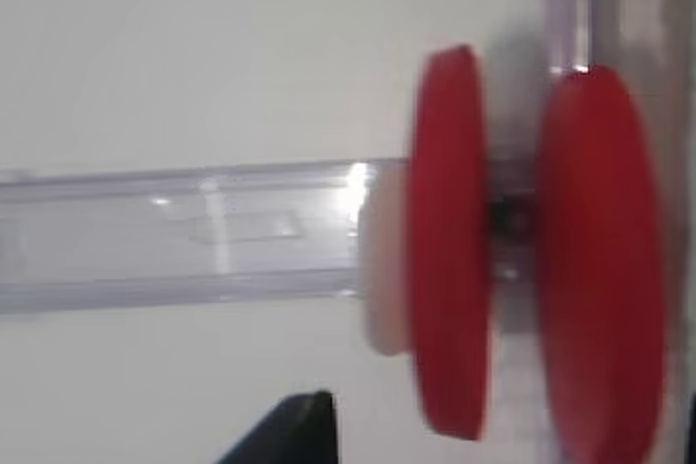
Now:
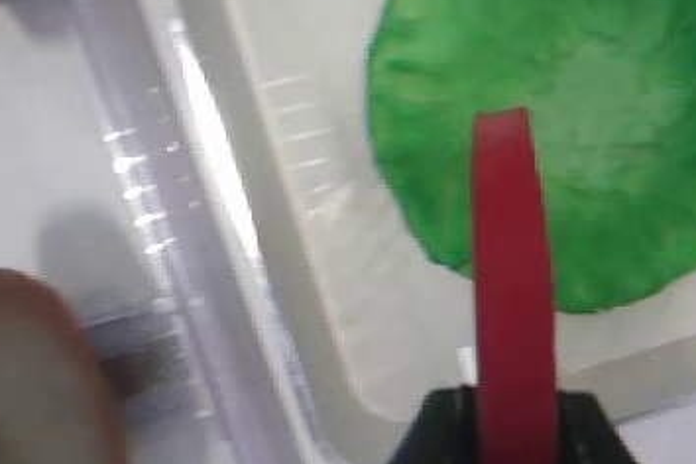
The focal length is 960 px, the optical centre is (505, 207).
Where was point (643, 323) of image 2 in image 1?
out of view
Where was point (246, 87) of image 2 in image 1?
out of view
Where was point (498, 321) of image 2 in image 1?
moved
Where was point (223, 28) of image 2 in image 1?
out of view
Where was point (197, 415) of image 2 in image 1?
out of view
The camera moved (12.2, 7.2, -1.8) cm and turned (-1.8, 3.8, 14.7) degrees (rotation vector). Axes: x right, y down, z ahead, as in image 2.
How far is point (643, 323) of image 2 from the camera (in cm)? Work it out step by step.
In image 1: out of view, so can't triangulate
Estimated depth ≈ 29.7 cm
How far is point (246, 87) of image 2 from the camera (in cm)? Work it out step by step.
In image 1: out of view, so can't triangulate
Estimated depth ≈ 27.2 cm
